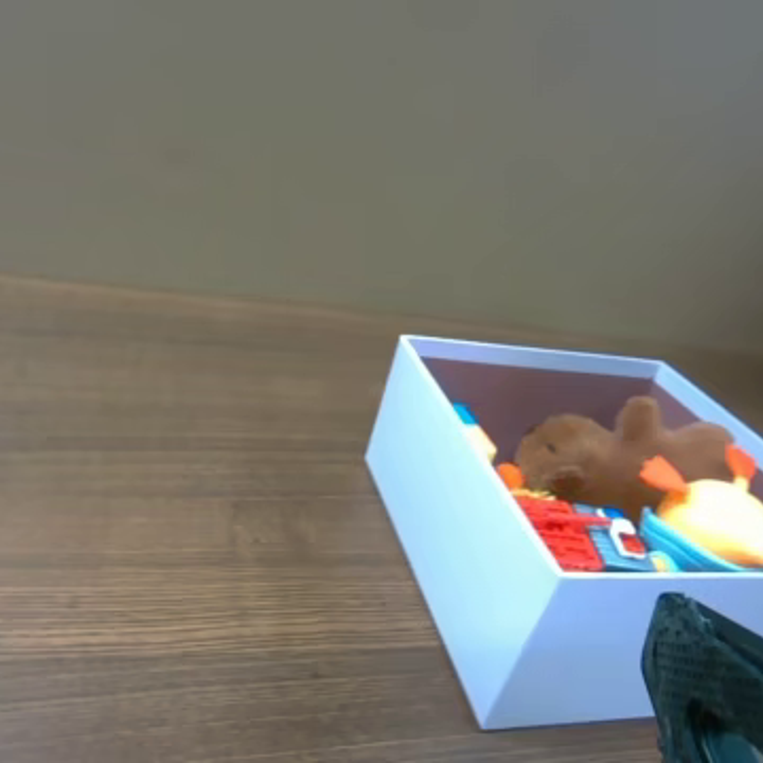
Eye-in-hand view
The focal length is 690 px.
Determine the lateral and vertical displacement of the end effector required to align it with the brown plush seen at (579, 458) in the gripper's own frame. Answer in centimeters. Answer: 14.2 cm to the right; 13.1 cm down
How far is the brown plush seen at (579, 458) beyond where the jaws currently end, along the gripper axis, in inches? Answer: Roughly 9.8 in
